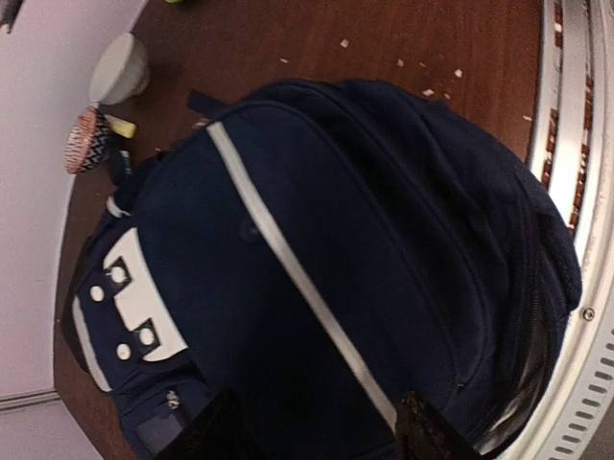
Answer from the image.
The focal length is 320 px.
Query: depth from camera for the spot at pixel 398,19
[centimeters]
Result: Approx. 25.6 cm
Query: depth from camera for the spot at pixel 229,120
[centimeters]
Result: Approx. 19.0 cm
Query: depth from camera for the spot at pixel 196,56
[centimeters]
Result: Approx. 37.9 cm
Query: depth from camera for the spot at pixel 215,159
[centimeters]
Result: Approx. 19.5 cm
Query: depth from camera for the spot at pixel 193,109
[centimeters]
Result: Approx. 36.3 cm
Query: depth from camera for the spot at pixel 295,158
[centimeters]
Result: Approx. 17.7 cm
